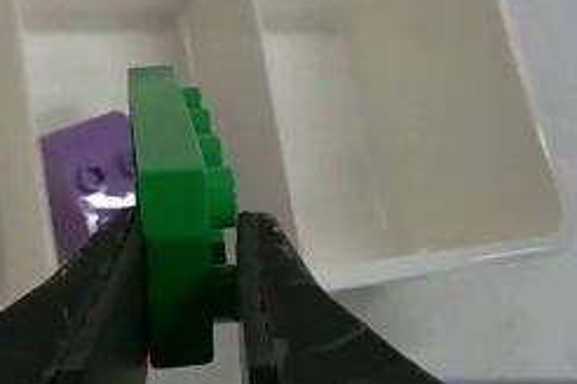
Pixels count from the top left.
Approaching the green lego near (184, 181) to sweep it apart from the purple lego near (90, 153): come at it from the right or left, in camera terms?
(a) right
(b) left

(b)

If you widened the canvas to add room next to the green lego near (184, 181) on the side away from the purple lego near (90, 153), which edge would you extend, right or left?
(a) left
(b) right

(b)

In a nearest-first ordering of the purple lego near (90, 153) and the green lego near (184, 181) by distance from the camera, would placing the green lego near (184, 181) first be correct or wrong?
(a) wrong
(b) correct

(b)

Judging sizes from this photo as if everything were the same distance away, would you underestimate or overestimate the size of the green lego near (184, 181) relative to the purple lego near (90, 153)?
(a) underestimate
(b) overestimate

(b)

